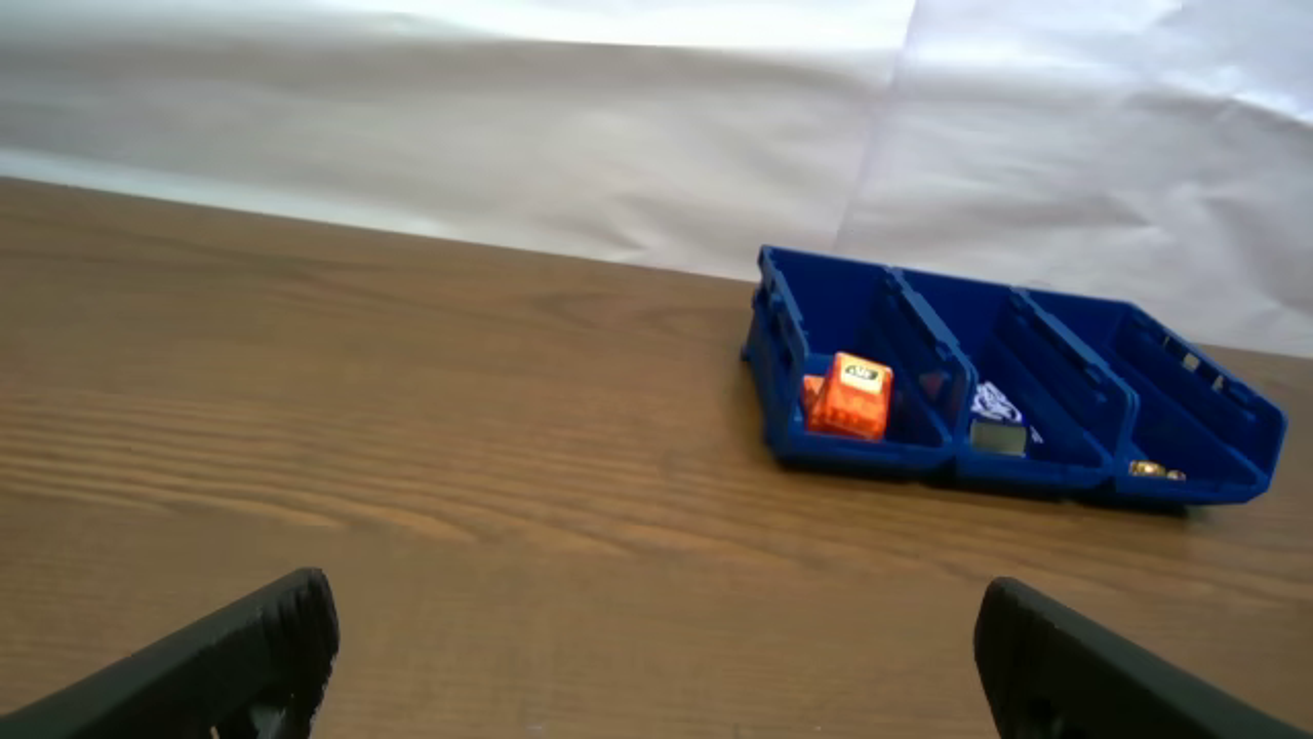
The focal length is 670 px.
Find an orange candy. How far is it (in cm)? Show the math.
Position in the image: (850, 395)
Edge pixels: (822, 390), (888, 402)
Apparent size = √((888 - 822)² + (402 - 390)²) = 67 px
Physical size ≈ 4.0 cm
Depth = focal length × physical size / apparent size = 670 × 4.0 / 67 = 40.0 cm
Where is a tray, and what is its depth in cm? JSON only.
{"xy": [1149, 354], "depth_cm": 47.5}
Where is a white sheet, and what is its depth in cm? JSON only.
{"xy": [618, 103], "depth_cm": 53.5}
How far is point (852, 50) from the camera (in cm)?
51.4
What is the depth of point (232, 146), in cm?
55.1
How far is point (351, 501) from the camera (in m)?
0.324
